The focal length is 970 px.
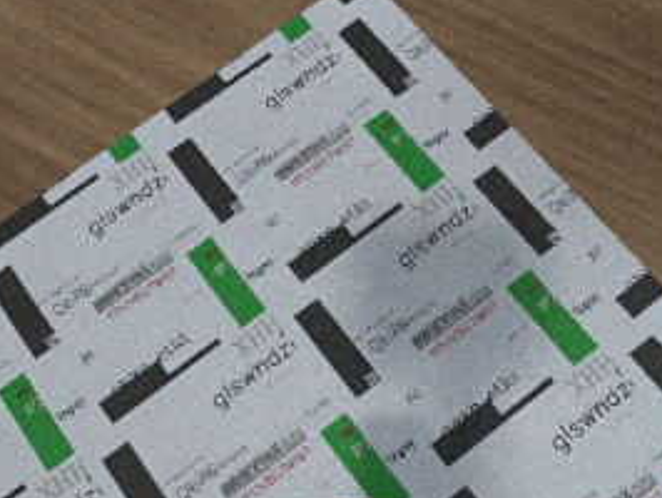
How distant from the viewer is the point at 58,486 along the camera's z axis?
0.26 m

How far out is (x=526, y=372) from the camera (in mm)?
257

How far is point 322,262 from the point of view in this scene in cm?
27.2

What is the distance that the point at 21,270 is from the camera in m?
0.28

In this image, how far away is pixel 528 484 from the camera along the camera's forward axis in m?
0.25

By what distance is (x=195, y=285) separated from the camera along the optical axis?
0.896ft

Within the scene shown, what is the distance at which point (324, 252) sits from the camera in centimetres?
27.3
